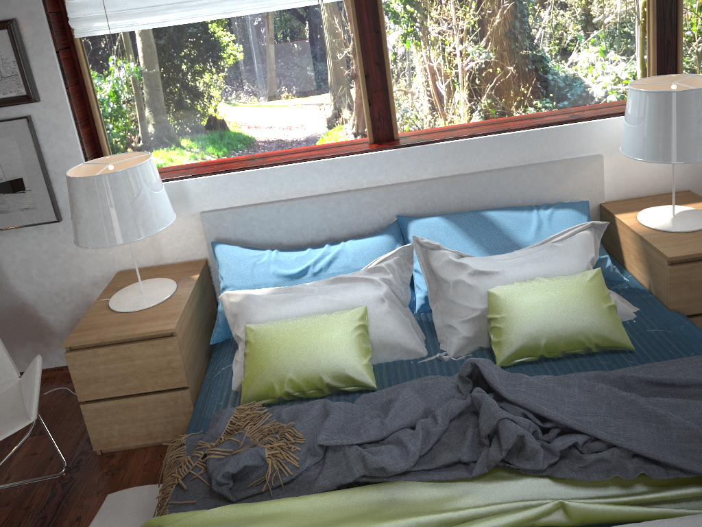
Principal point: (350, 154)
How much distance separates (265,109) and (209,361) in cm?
116

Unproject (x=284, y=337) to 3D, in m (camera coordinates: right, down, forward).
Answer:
(-0.24, 0.65, 2.13)

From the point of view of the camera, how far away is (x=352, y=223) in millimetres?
2785

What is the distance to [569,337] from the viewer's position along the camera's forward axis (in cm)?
204

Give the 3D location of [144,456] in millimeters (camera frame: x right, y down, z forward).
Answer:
(-806, 1180, 2340)

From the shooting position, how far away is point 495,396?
67.7 inches

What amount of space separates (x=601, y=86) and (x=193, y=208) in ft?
6.57

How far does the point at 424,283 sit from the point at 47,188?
1755 millimetres

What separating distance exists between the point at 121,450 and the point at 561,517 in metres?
1.75

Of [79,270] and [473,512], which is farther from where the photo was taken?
[79,270]

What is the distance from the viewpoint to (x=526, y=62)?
2.79 m

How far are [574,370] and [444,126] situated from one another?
1.24m

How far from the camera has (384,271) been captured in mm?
2382

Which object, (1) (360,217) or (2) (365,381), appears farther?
(1) (360,217)

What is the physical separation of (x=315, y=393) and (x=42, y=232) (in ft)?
5.17

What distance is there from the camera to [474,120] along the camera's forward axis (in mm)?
2859

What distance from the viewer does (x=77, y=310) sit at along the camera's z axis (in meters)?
2.90

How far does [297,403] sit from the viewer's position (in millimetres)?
2049

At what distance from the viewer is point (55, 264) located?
2.83 m

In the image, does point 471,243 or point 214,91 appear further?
point 214,91

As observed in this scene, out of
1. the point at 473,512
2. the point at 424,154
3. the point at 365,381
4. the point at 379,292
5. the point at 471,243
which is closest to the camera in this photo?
the point at 473,512

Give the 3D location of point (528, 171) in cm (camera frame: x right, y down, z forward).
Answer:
(82, 8, 275)

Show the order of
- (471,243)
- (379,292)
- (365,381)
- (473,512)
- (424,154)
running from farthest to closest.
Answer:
1. (424,154)
2. (471,243)
3. (379,292)
4. (365,381)
5. (473,512)
